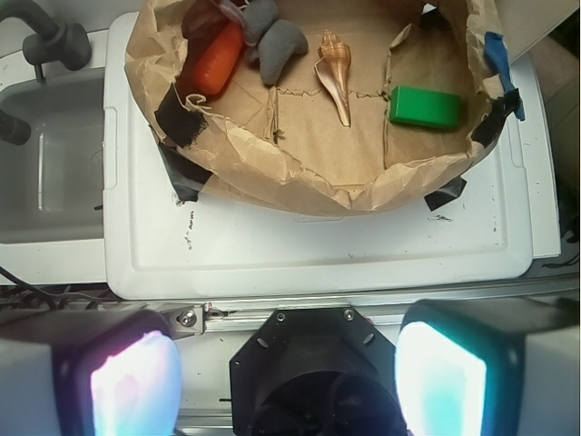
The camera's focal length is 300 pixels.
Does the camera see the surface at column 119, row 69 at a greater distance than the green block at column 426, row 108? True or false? true
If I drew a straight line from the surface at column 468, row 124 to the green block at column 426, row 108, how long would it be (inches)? roughly 1.6 inches
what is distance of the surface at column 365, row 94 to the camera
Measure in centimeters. roughly 27.7 centimeters
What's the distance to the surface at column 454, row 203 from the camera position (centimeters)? roughly 29.0 centimeters
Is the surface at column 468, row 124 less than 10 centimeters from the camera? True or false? false
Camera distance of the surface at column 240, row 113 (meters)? roughly 0.281 meters
